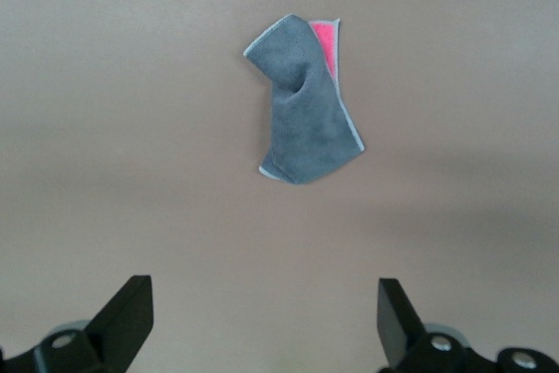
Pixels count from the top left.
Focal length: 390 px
Q: Find the depth of the grey towel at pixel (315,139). No need to be exact.
A: 514 millimeters.
Q: left or right of the jaws: the grey towel
A: Right.
Q: In image space from the wrist cam, does the gripper go up or down toward the grey towel?
A: Up.
